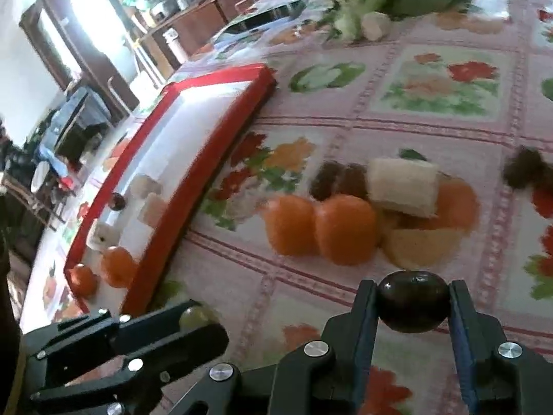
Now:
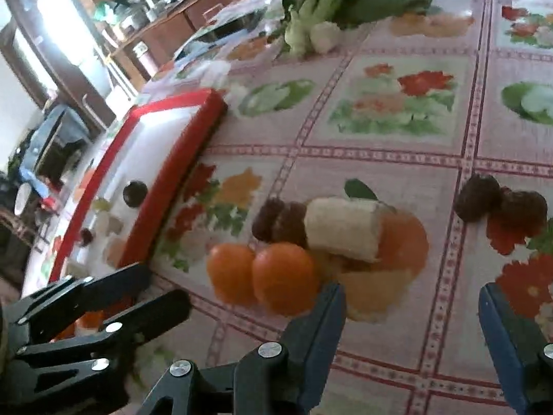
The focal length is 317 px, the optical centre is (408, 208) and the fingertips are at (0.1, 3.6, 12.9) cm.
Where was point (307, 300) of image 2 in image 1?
[366, 253]
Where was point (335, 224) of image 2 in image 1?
[398, 179]
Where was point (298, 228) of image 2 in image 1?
[358, 186]
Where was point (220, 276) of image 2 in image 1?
[279, 224]
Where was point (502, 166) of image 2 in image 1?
[543, 144]
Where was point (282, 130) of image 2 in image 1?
[335, 104]
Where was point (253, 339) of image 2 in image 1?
[303, 290]
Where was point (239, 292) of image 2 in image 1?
[298, 240]
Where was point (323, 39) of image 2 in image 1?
[374, 27]
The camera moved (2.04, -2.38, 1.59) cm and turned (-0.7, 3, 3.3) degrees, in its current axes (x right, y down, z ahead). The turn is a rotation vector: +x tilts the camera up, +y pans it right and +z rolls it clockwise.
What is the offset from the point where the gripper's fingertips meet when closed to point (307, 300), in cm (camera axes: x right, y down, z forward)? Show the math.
Same point in image 1: (366, 253)
Lens distortion: too large to triangulate
Depth ~ 14.2 cm
Right of the camera ~ -4.8 cm
Down from the camera ~ 4.4 cm
Offset = (right, down, depth) - fingertips = (-4.8, 4.4, 14.2) - (0.1, 3.6, 12.9) = (-4.9, 0.8, 1.3) cm
If I closed now, would that point be between the fingertips? maybe
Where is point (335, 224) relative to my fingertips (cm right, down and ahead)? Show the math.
Same point in image 1: (398, 179)
Lens distortion: small
Without the rotation = (398, 179) rotated by (0.7, -3, -3.3) degrees = (380, 176)
Parallax in y = 176 - 224 = -48 px
Pixels from centre = 176 - 208 = -32 px
Depth = (focal length * move down - pixels from centre * move ahead) / parallax = (317 * (-2.38) - (-32) * 1.59) / (-48) = (-754.46 - (-50.88)) / (-48) = -703.58 / (-48) = 14.7 cm
Right of the camera = (x - centre x) * depth / focal length = (335 - 408) * 14.7 / 317 = -3.4 cm
Down from the camera = (y - centre y) * depth / focal length = (224 - 208) * 14.7 / 317 = 0.7 cm
Offset = (right, down, depth) - fingertips = (-3.4, 0.7, 14.7) - (0.1, 3.6, 12.9) = (-3.5, -2.9, 1.8) cm
If I closed now, would that point be between the fingertips? no
